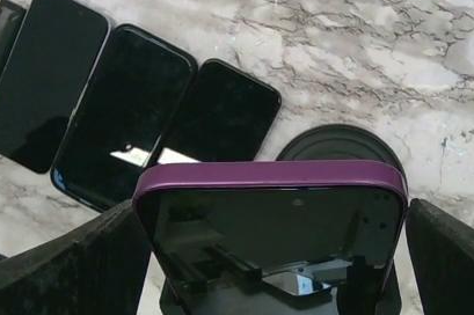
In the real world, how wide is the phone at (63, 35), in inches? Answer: 2.7
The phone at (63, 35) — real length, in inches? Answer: 5.6
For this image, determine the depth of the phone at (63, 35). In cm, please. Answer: 36.7
